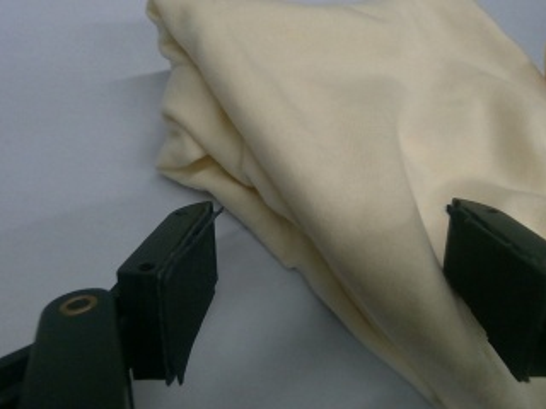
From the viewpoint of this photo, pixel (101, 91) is 5 inches away.
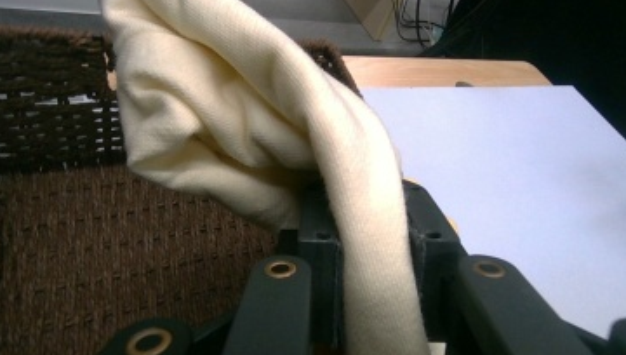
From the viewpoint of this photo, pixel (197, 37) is 4 inches away.
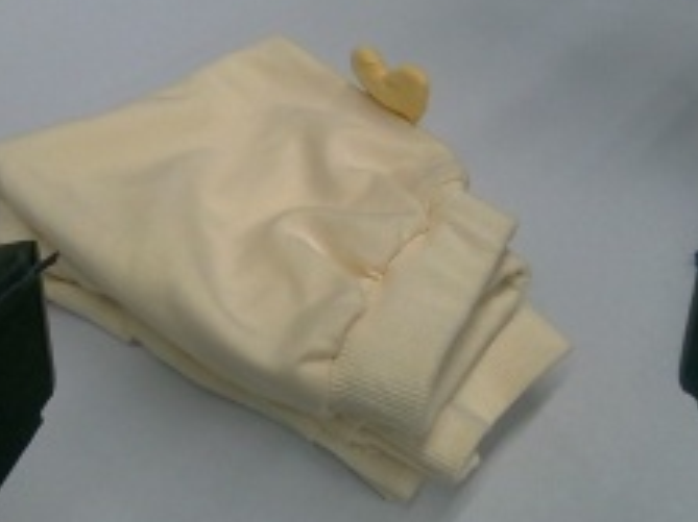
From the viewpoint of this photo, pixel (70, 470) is 8 inches away.
